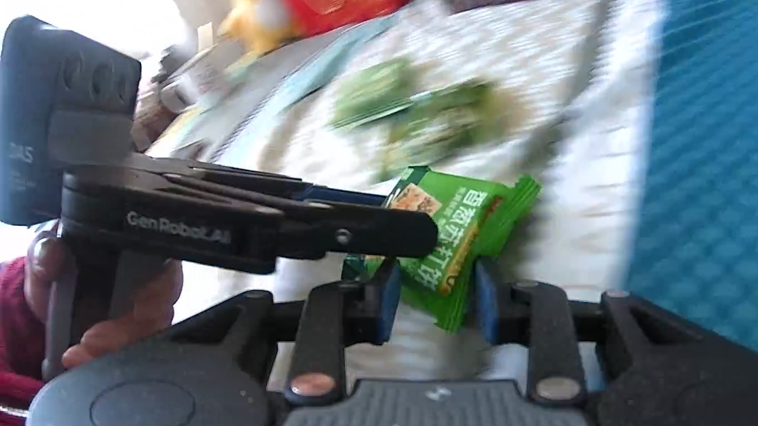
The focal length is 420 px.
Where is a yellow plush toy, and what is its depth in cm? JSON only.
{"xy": [258, 19], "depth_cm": 66.2}
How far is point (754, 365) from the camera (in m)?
0.048
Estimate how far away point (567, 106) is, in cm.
20.6
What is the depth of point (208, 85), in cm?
61.1
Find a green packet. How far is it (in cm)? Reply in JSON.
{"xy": [376, 92], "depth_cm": 29.3}
